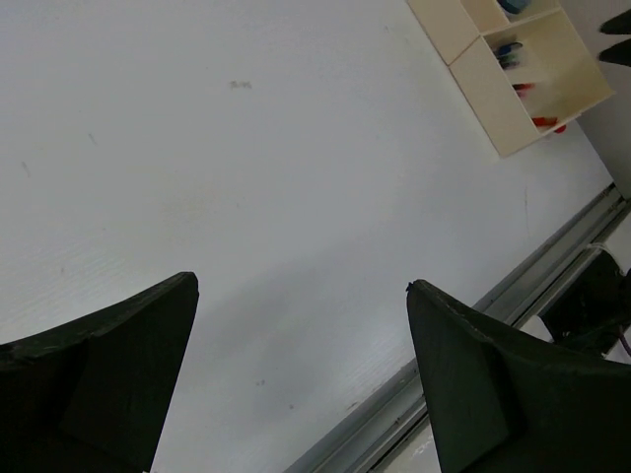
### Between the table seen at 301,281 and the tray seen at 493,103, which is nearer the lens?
The table

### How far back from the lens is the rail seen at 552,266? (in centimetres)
58.4 centimetres

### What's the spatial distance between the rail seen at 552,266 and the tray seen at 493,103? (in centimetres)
26.1 centimetres

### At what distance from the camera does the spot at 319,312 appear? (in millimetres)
425 millimetres

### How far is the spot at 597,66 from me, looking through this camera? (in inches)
24.5 inches

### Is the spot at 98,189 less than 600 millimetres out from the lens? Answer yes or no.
Yes

